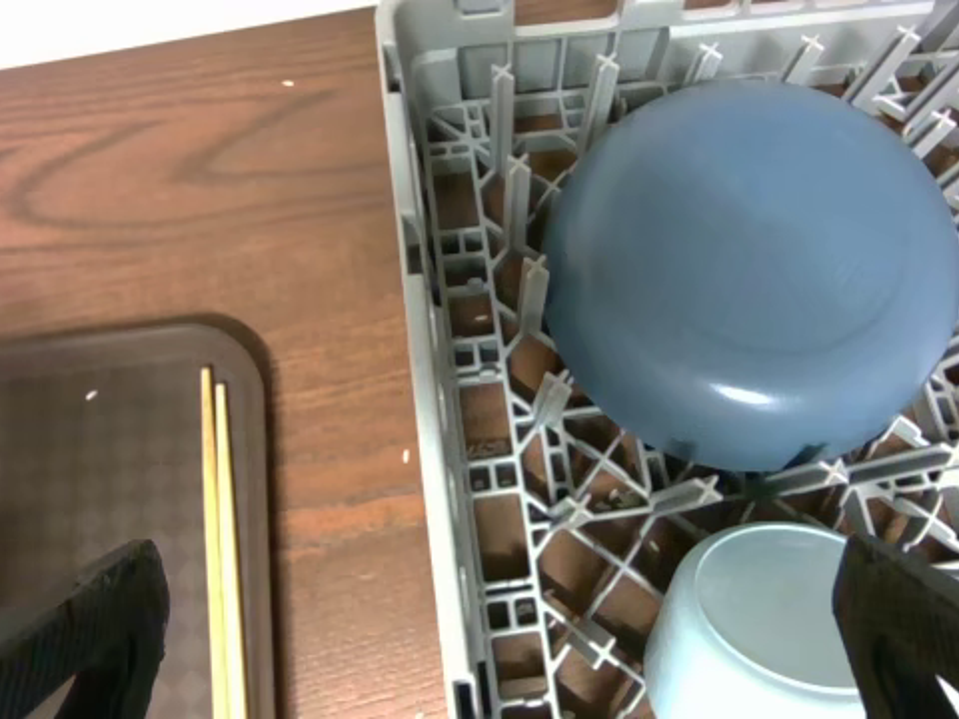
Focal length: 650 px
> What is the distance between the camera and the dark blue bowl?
279 millimetres
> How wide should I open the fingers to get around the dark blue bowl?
181 millimetres
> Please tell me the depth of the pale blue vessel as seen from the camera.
236 millimetres
